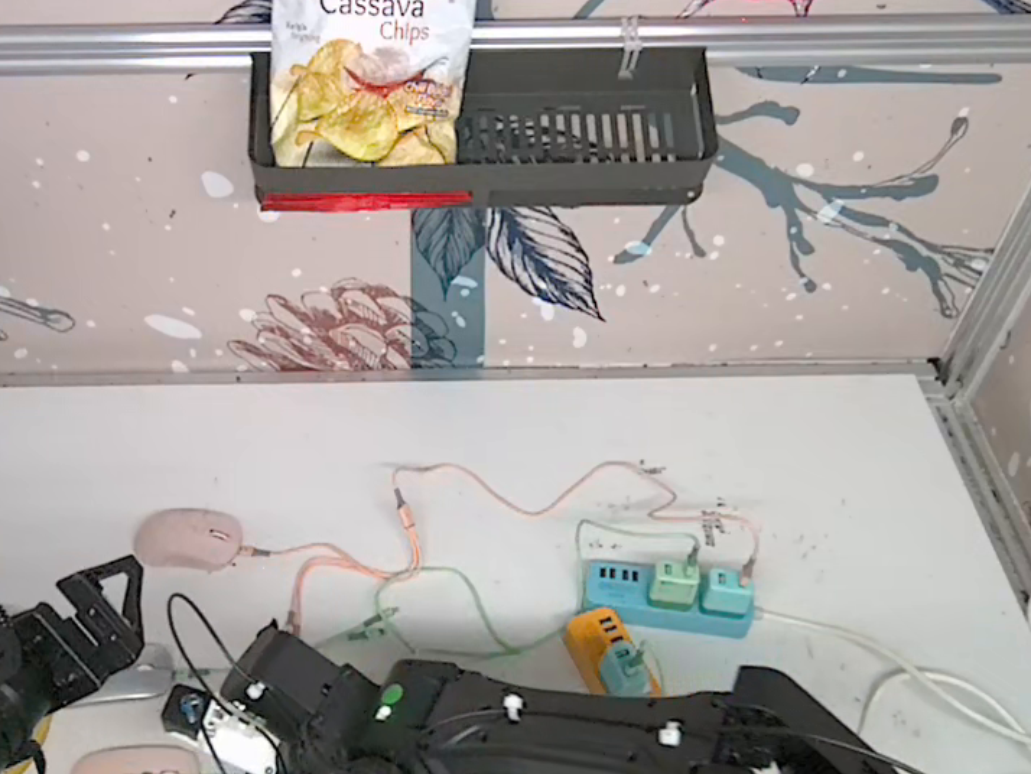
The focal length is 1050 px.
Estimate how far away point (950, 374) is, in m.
1.256
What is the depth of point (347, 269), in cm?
117.8
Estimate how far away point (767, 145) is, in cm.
106.0
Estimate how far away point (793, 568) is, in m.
1.072
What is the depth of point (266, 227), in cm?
113.8
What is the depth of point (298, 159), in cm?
89.7
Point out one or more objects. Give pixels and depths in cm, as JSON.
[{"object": "red Chuba cassava chips bag", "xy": [370, 110], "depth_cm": 88.4}]
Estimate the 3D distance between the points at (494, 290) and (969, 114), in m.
0.507
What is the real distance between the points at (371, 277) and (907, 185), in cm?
57.4
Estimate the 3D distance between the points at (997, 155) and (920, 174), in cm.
7.1
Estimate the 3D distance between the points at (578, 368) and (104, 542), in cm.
58.9
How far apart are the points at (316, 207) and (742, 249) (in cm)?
51.3
